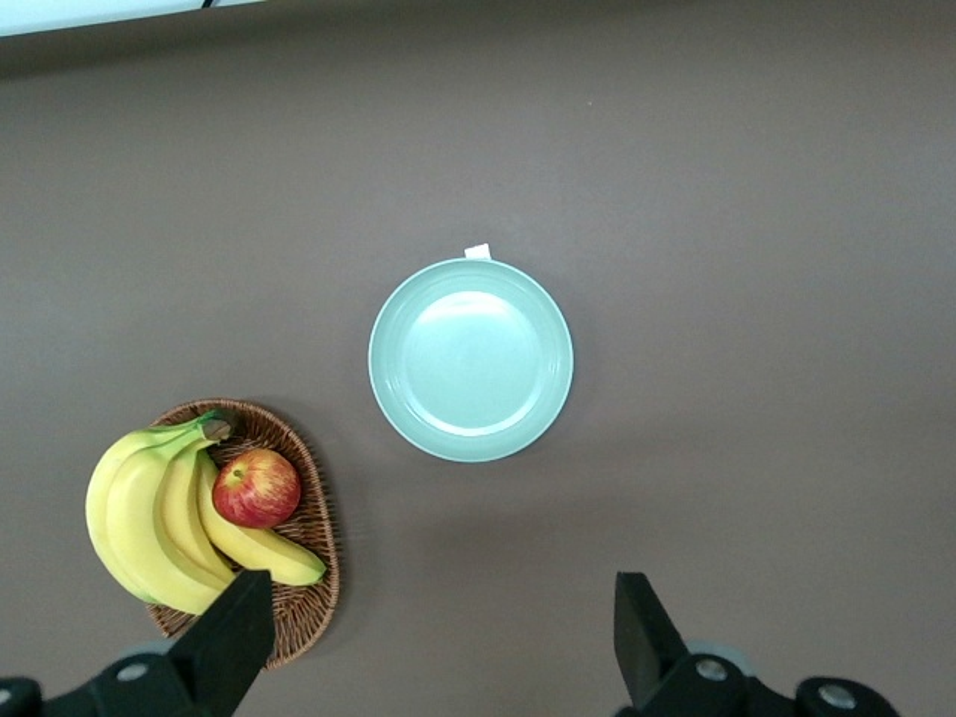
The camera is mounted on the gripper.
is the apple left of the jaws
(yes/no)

Yes.

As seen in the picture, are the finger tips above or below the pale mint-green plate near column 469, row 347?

The finger tips appear below the pale mint-green plate near column 469, row 347 in the picture.

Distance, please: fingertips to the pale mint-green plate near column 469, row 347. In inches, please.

Around 16.5 in to the pale mint-green plate.

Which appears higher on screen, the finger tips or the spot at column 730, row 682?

The finger tips are higher in the image.

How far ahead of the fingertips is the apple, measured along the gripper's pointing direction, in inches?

Roughly 14.2 in ahead of the tips.

